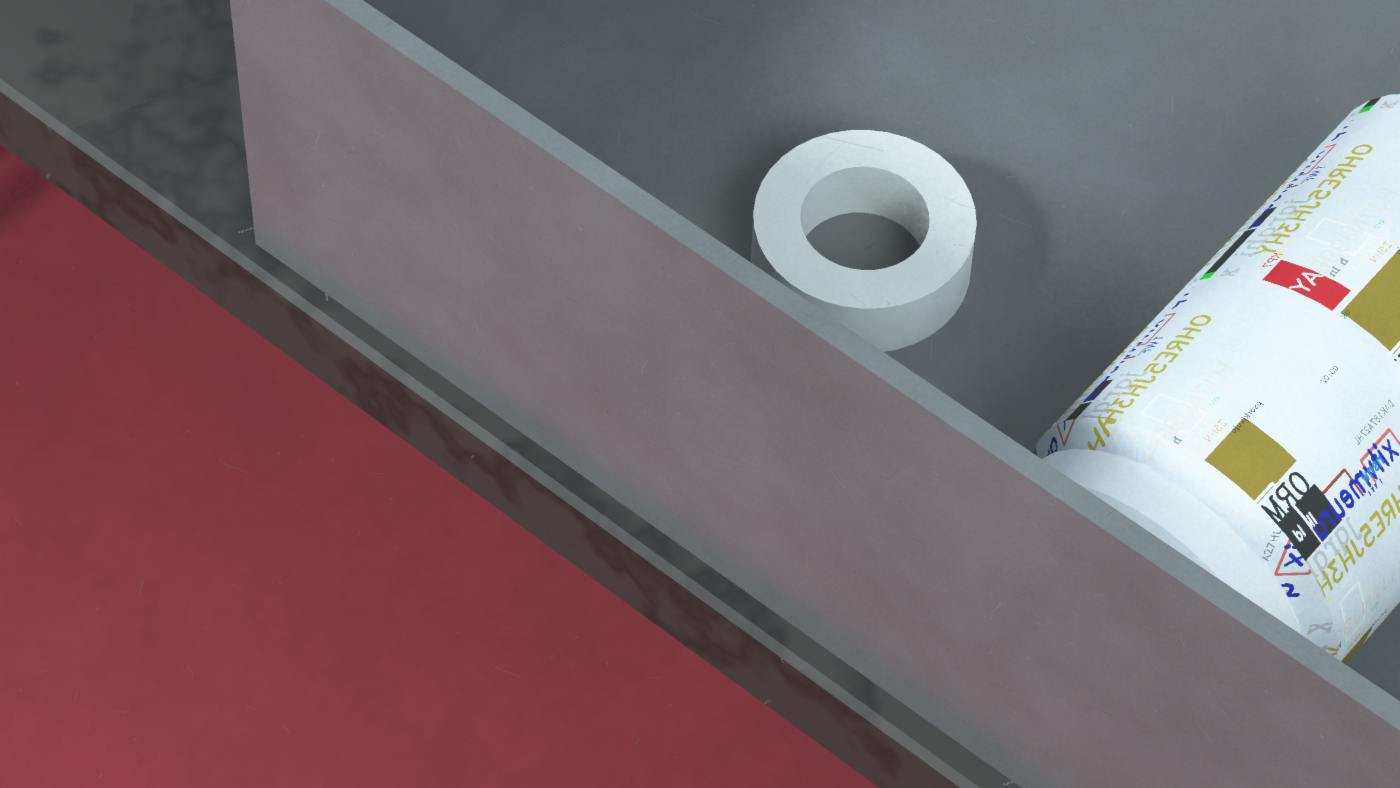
[request] Quick one: how much further out is the spot at pixel 600,486 than the spot at pixel 1173,594?
[reply] About 0.15 meters.
[request] Can you tell if the jar at 1273,400 is more than 1.8 meters away from the camera?
[reply] No.
[request] At what distance from the camera does the spot at pixel 690,664 appear?
[reply] About 2.01 meters.
[request] How far does the camera sit from the spot at pixel 607,32?
[reply] About 1.13 meters.
[request] Where along the depth axis is the spot at pixel 545,277, counting from the camera?
[reply] About 1.00 meters.
